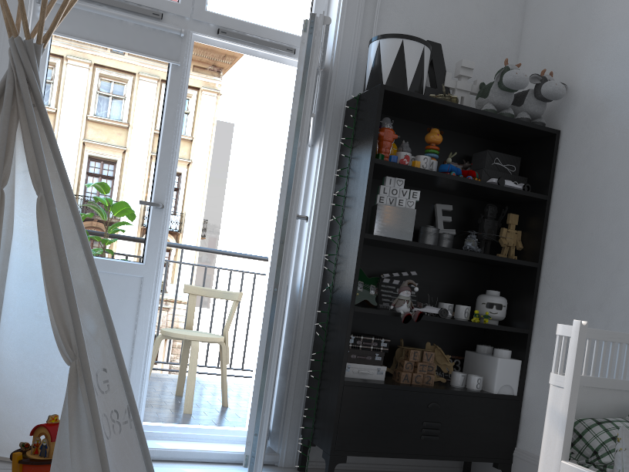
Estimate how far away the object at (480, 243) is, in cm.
311.7
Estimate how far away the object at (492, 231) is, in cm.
321.1
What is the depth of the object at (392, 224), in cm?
293.1
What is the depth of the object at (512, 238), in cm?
317.9
